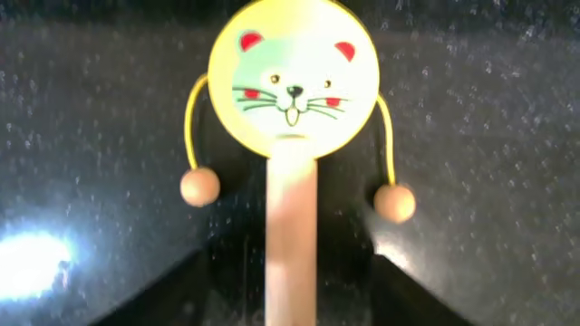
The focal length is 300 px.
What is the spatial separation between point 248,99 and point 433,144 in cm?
6.2

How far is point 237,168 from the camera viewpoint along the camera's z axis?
0.315 ft

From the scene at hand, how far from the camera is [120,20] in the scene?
0.094 meters

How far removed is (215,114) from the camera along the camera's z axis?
95 millimetres

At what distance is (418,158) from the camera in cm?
9.7

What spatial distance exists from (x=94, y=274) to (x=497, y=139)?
14.1 centimetres

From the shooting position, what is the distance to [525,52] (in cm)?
9.7

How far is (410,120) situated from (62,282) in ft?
0.412

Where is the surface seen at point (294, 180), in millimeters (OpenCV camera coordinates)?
(2, 4, 86)

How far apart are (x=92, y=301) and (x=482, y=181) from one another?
0.135 meters

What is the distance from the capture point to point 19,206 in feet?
0.313

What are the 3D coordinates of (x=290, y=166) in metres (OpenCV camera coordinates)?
(0.001, 0.000, 0.086)

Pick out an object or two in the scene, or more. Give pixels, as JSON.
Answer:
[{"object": "rattle drum", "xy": [292, 82]}]

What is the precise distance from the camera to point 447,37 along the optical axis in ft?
0.313

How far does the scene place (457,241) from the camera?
0.098m
